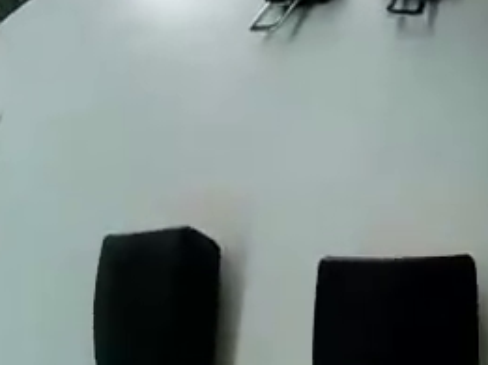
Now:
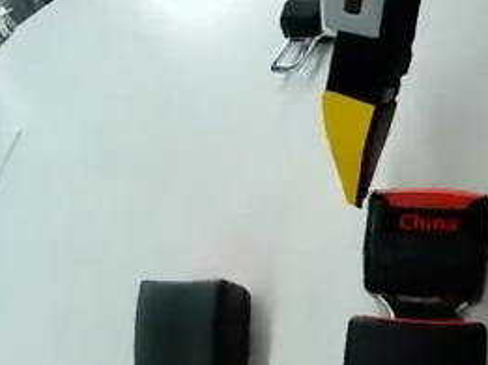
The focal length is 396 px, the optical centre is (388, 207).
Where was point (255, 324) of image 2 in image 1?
[225, 280]
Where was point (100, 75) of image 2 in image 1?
[81, 52]
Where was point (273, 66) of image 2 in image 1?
[253, 26]
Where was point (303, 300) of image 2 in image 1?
[276, 254]
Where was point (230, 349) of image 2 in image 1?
[194, 304]
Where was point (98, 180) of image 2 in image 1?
[73, 149]
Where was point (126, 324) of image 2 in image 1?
[92, 291]
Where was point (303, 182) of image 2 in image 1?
[280, 134]
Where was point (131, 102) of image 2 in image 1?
[110, 72]
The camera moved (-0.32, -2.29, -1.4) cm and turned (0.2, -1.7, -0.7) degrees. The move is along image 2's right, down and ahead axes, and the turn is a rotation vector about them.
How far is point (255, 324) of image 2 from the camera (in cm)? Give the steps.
Same point in image 1: (225, 280)
Lens distortion: too large to triangulate
Depth by eye ≈ 17.0 cm
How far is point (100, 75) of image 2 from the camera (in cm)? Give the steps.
Same point in image 1: (81, 52)
Lens distortion: too large to triangulate
Depth by eye ≈ 29.7 cm
